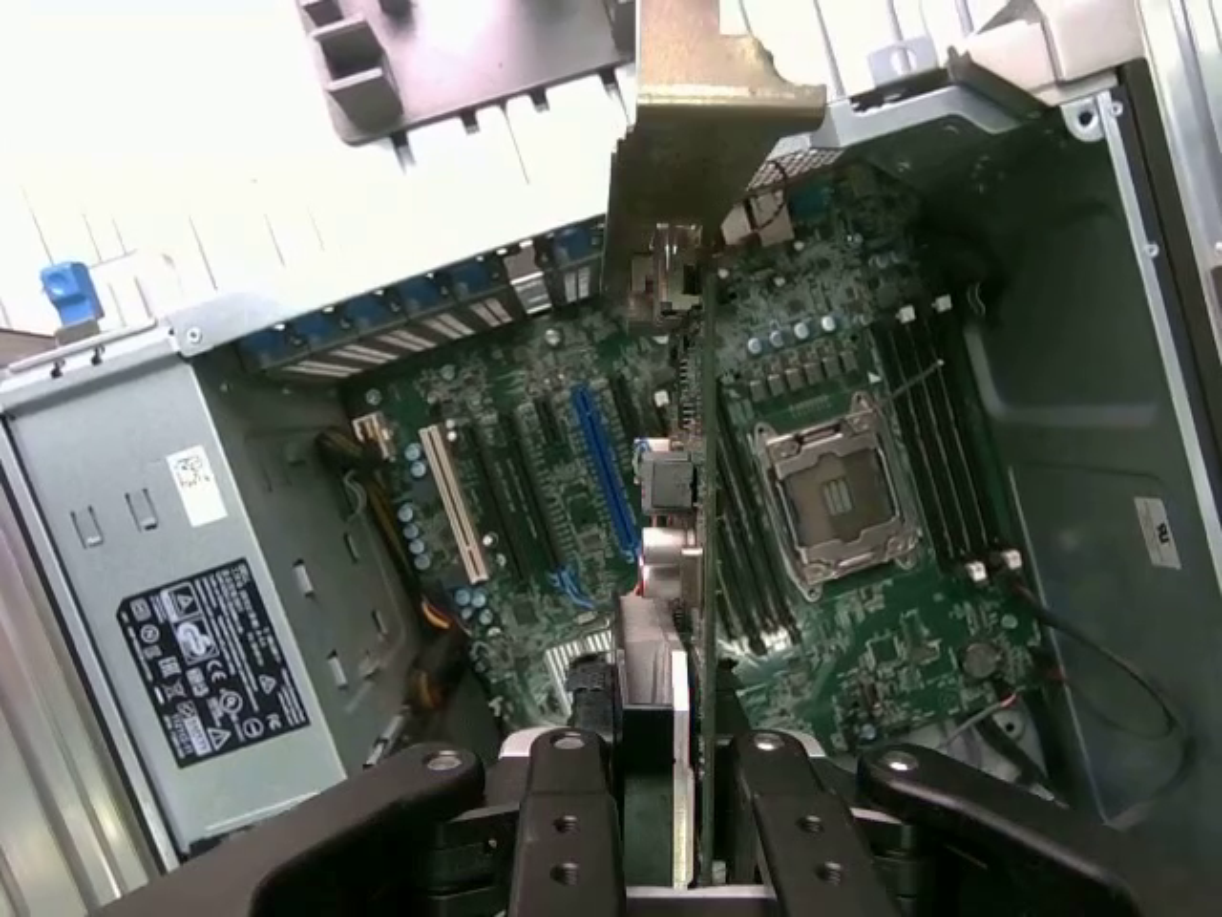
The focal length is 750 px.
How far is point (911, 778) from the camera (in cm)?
10.0
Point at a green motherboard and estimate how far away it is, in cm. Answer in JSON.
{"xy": [863, 644], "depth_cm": 41.8}
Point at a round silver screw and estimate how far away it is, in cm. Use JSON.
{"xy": [902, 763], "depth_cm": 10.4}
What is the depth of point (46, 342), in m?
0.264
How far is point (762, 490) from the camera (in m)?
0.408
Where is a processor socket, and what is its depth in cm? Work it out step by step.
Position in the image: (842, 514)
Opposite edges: (814, 426), (858, 568)
Apparent span = sqrt((858 - 814)**2 + (568 - 426)**2) = 149 px
True span ~ 8.2 cm
Distance from the camera = focal length * true span / apparent span = 750 * 8.2 / 149 = 41.3 cm
